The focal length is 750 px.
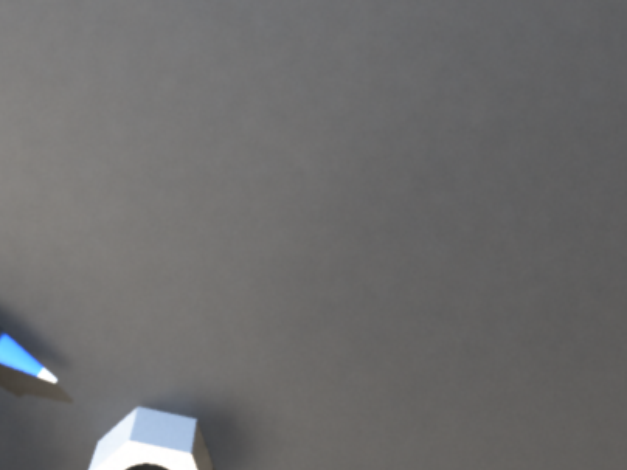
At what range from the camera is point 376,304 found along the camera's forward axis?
0.18m

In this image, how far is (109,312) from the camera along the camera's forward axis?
0.18 m

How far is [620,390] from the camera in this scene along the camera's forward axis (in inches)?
7.62

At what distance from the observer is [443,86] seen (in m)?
0.16

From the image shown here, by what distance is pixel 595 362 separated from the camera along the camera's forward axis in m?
0.19

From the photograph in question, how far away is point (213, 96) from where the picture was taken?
0.16m

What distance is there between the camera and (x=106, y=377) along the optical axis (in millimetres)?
185

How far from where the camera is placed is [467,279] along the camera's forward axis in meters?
0.18
